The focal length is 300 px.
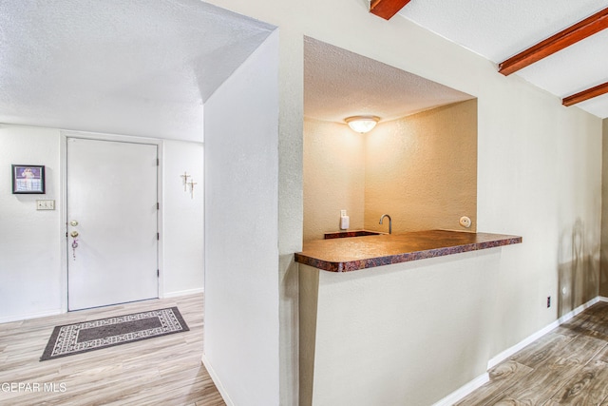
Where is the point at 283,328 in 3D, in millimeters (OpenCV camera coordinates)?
(-95, 586, 1389)

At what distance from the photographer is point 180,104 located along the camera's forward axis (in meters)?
2.44

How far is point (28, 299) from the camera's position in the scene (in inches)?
130

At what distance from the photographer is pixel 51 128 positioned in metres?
3.37

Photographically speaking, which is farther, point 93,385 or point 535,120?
point 535,120

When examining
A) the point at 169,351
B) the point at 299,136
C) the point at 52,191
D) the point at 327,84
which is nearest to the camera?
the point at 299,136

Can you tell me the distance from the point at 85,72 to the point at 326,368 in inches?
84.7

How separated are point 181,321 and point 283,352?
2.33m

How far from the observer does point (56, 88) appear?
6.80ft

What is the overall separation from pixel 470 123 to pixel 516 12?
69 centimetres

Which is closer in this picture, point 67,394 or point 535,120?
point 67,394

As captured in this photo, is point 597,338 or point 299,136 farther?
point 597,338

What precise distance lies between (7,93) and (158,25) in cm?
174

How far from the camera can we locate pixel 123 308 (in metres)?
3.62

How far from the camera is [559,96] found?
10.0 ft

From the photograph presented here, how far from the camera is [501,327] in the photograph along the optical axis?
2512mm

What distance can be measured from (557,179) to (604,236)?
5.86ft

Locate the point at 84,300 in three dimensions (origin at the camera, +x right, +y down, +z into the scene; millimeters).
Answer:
(-2650, 1179, 3584)

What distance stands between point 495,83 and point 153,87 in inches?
100

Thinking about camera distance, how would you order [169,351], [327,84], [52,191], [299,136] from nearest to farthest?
[299,136]
[327,84]
[169,351]
[52,191]

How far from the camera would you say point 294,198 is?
140 cm

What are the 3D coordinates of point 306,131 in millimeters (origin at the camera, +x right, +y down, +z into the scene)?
(21, -642, 2682)

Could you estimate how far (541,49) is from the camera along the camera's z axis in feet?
6.97
